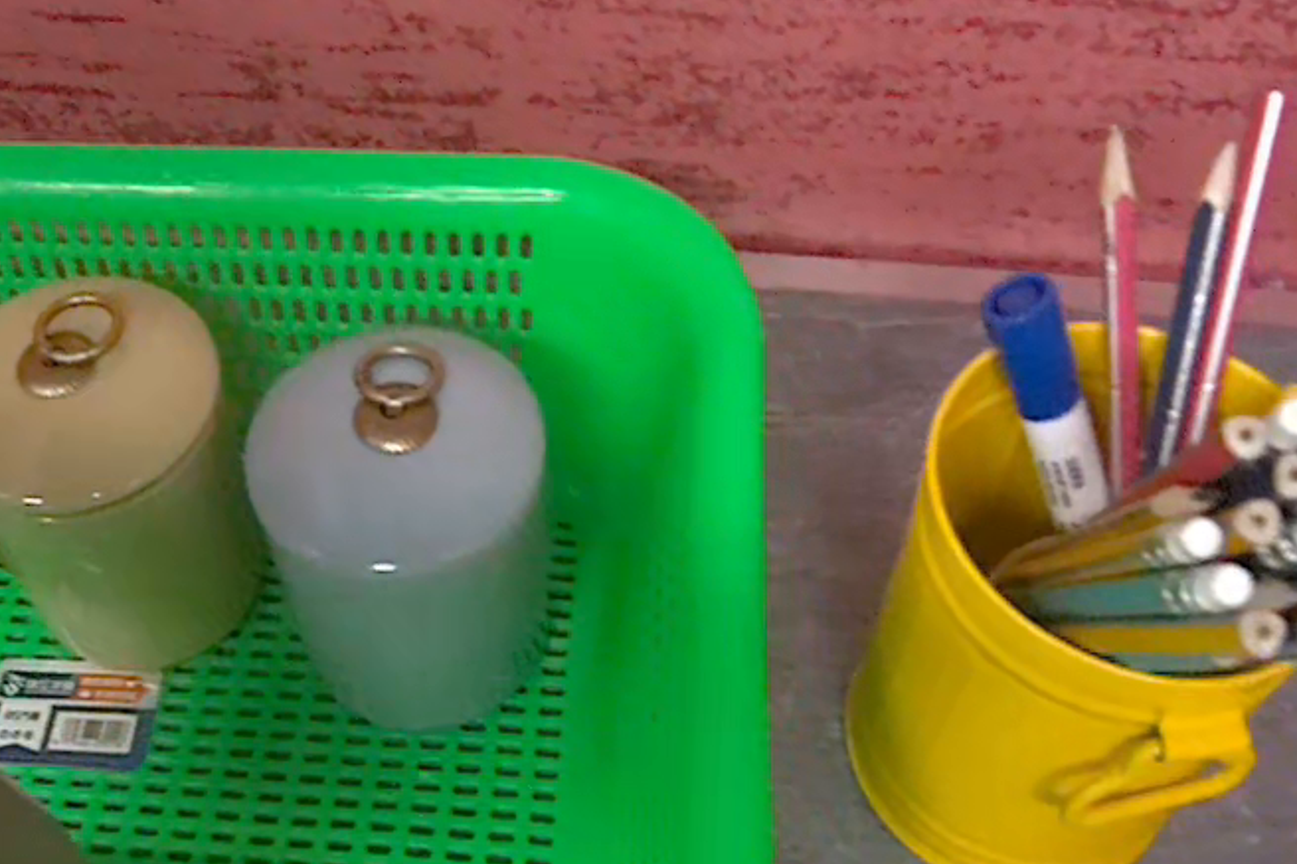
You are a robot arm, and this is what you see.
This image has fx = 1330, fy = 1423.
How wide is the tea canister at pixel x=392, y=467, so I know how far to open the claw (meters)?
0.072m
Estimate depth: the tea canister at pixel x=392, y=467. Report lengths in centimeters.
34.1cm
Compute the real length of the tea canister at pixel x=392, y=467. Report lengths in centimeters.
10.8cm
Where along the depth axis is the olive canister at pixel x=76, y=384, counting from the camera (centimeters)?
36.0cm
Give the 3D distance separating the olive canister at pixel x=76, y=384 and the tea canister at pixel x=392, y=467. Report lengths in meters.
0.091m
